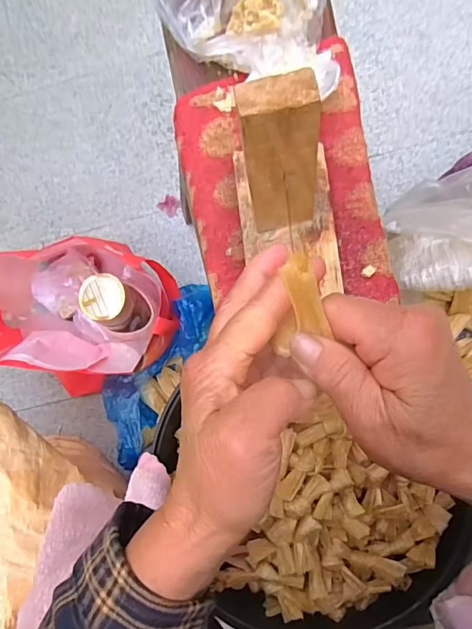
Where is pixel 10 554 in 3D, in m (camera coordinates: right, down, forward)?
(-0.231, 0.250, 0.424)

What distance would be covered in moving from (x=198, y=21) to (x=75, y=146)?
61.1 cm

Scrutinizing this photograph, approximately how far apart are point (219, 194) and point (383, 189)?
53.7cm

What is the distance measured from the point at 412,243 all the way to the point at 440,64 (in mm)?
578

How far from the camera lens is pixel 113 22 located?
1004mm

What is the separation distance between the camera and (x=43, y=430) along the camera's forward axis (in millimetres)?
807

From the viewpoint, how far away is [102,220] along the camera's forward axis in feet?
2.982

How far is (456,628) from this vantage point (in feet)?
0.944

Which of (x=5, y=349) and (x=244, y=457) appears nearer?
(x=244, y=457)

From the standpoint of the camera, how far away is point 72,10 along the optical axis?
40.47 inches

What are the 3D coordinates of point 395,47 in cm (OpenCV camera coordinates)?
(28.4, -44.8, 91.6)

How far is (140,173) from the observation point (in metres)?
0.916

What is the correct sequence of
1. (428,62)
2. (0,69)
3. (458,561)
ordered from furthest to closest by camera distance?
(0,69), (428,62), (458,561)

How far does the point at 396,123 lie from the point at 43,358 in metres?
0.719

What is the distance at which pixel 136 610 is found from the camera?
19.3 centimetres

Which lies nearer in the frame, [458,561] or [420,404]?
[420,404]

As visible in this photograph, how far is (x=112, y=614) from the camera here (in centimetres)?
19.5

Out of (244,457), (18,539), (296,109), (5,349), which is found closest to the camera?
(244,457)

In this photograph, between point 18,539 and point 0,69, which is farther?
point 0,69

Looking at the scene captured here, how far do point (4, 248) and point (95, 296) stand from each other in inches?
14.51

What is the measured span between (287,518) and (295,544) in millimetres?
29

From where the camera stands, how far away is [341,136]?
0.400 m

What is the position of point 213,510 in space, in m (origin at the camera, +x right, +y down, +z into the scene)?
(-0.009, 0.085, 0.177)
